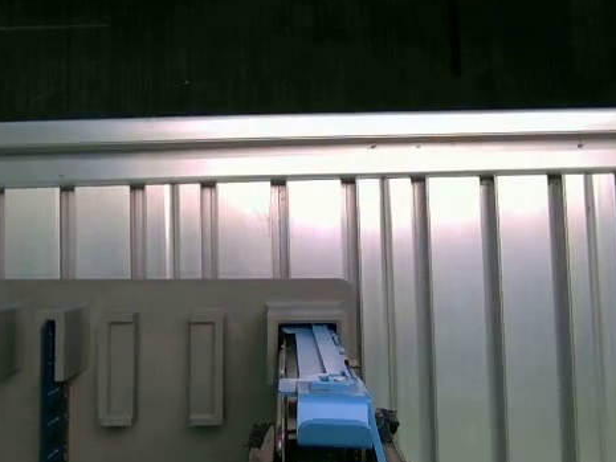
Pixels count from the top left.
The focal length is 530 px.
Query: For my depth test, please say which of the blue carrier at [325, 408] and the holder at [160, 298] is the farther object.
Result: holder
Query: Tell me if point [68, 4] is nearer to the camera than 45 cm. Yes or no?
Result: No
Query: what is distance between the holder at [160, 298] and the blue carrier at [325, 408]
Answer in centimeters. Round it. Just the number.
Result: 17
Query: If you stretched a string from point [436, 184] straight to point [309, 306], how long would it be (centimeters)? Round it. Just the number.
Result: 10
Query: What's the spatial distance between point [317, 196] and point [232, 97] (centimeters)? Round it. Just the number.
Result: 83
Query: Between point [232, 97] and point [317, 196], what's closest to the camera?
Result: point [317, 196]
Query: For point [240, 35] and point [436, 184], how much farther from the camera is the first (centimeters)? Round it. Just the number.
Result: 78
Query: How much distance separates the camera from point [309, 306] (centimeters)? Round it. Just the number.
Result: 27
